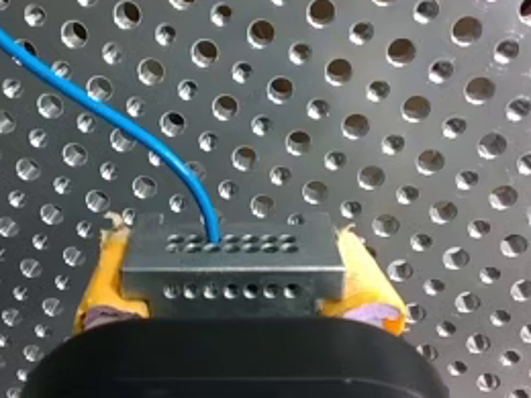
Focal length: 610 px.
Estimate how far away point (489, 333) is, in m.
0.238
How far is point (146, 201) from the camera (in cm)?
23.2
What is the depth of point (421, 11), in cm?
19.4
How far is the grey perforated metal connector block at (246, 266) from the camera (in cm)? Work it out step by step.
Actual size ≈ 3.9 cm
Opposite edges: (123, 266), (342, 266)
Size in the image = 342 − 123 = 219 px
Distance from the camera = focal length × actual size ÷ size in the image = 610 × 3.9 ÷ 219 = 10.9 cm
